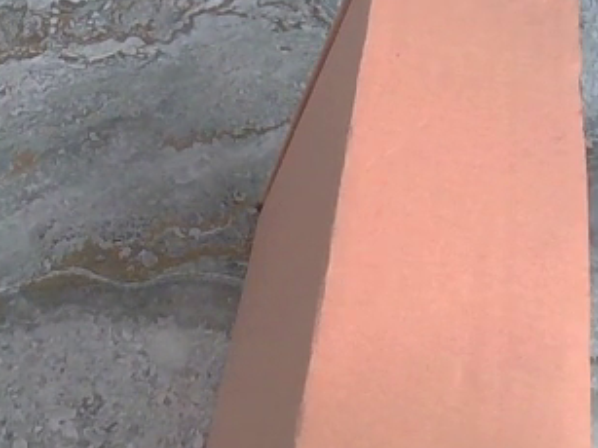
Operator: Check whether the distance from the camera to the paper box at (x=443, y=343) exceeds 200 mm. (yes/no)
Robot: No.
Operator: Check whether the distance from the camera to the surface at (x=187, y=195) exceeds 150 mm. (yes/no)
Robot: Yes.
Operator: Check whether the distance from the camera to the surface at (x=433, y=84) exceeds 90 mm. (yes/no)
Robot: Yes.
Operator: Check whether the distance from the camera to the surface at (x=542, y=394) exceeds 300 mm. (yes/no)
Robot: No.
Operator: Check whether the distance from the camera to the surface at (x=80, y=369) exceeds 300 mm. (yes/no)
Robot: No.
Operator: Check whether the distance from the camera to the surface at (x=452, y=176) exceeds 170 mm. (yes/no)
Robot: No.
